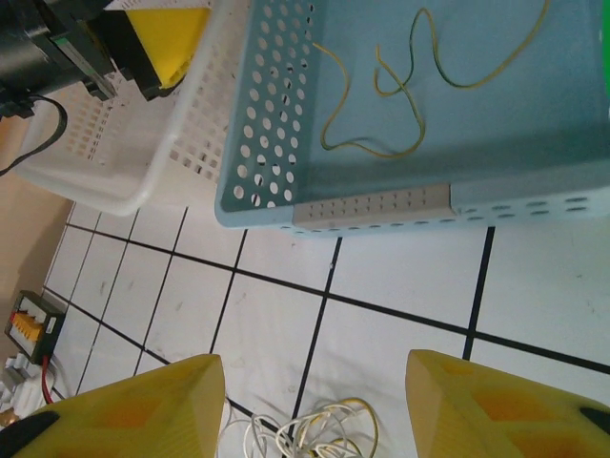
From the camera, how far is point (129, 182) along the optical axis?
0.49 m

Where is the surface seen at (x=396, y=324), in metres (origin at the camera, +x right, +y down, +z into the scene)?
(0.057, 0.057, 0.234)

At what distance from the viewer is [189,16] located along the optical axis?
264 mm

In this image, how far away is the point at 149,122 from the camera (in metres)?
0.50

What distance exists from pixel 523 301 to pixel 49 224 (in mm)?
702

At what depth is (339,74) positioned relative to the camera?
31.6 centimetres

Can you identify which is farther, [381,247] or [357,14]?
[357,14]

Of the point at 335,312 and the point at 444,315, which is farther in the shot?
the point at 335,312

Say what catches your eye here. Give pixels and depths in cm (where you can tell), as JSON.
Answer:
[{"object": "thin cables", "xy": [305, 434]}, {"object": "white tiled table", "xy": [400, 315], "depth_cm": 23.4}, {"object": "white perforated plastic basket", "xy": [124, 162], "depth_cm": 50.9}]

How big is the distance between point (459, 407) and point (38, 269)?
72.7cm

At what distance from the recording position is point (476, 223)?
218 millimetres

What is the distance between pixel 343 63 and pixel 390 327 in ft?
0.72

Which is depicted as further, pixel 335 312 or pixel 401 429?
pixel 335 312

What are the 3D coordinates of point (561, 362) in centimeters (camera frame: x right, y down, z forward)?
(12.4, 6.2, 18.0)

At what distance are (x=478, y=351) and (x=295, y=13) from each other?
0.938 feet

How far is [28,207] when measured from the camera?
607mm

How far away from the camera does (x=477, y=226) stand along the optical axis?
220 mm

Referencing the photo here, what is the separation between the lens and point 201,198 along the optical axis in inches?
12.88
